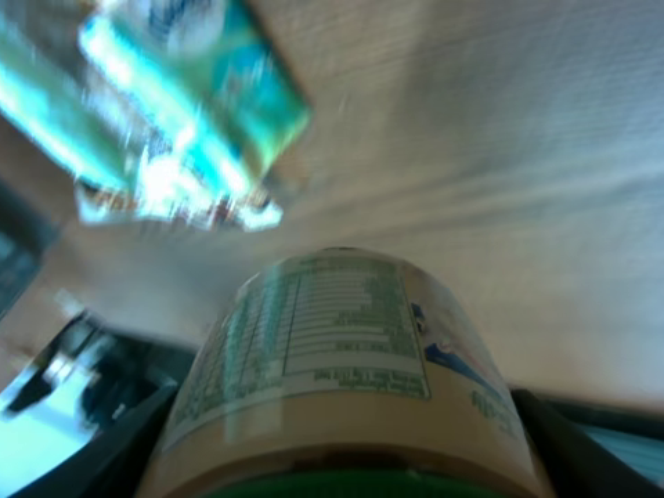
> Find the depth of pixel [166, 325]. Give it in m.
Around 0.64 m
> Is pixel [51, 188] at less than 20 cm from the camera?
Nope
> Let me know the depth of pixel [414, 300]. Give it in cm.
Around 9 cm
